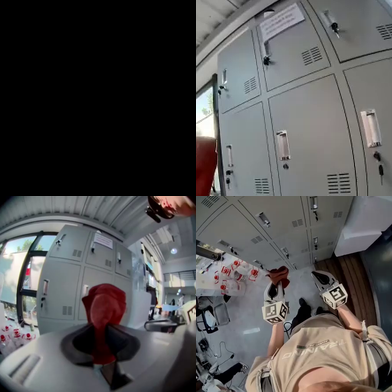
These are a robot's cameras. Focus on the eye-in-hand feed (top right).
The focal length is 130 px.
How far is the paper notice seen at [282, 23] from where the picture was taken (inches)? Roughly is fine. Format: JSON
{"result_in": 26}
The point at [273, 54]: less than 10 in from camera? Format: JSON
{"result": false}
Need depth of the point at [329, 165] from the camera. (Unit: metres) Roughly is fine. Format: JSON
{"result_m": 0.38}
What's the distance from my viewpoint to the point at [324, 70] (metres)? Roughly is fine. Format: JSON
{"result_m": 0.49}
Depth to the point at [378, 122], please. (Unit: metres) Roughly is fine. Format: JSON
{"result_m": 0.37}
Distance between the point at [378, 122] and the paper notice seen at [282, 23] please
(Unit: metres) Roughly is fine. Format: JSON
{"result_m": 0.57}
